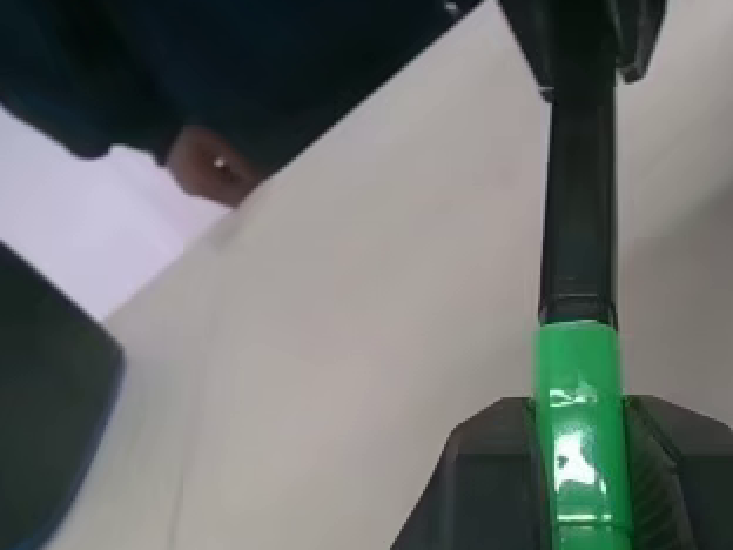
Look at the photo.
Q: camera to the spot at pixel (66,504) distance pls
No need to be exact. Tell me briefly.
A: 47 centimeters, roughly.
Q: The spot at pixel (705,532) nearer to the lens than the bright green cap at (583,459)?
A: yes
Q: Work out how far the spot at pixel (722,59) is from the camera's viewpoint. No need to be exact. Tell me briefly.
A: 33 centimeters from the camera.
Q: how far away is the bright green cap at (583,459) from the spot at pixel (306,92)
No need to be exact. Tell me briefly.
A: About 73 centimeters, straight-line.
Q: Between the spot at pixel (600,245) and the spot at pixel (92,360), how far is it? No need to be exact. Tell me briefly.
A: I'd say 48 centimeters.
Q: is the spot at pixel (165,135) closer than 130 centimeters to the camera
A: yes
